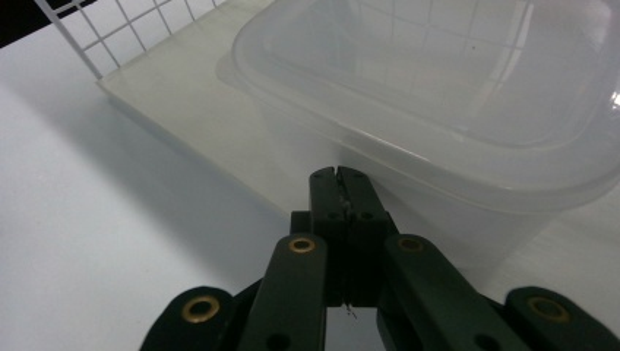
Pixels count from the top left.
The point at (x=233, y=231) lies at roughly 162 millimetres from the camera.
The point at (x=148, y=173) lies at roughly 192 millimetres from the camera.
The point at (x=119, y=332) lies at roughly 139 millimetres from the camera.
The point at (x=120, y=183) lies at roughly 190 millimetres from the camera.
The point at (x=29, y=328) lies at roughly 145 millimetres from the camera.
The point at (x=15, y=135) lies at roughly 228 millimetres from the camera.
